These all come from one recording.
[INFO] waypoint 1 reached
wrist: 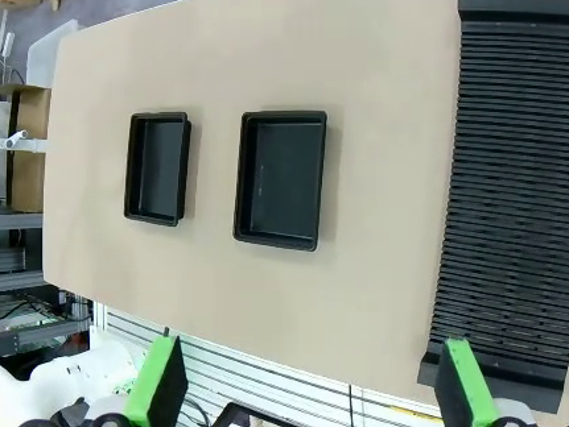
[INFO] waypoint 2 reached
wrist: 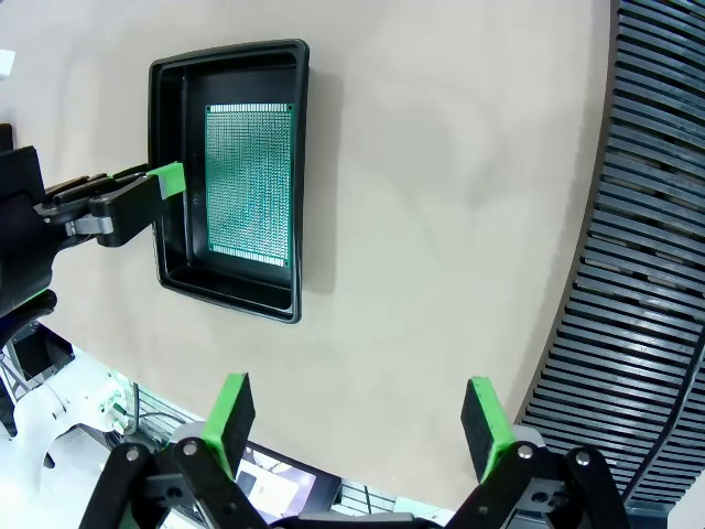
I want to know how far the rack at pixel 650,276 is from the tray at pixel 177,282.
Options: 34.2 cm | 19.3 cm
34.2 cm

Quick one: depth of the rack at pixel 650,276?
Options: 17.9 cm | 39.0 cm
17.9 cm

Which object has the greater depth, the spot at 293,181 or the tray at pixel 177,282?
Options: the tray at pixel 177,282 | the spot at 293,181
the tray at pixel 177,282

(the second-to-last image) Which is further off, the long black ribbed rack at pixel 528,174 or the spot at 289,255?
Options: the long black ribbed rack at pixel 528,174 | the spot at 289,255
the spot at 289,255

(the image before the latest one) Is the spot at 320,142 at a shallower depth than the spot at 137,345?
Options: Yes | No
Yes

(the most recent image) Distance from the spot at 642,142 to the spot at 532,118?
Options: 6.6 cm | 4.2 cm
6.6 cm

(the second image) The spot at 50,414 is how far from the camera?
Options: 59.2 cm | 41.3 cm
59.2 cm

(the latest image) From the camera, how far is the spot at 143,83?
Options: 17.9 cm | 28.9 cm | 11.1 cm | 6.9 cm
28.9 cm

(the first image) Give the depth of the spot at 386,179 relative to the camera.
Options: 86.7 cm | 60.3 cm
60.3 cm

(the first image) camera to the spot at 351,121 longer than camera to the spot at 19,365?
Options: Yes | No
No

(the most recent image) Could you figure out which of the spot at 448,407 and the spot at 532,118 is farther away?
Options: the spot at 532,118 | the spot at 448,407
the spot at 448,407

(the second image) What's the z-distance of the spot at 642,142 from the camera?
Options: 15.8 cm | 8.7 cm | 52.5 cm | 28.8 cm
15.8 cm

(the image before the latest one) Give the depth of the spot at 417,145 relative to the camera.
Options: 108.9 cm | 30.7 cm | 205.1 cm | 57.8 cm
57.8 cm

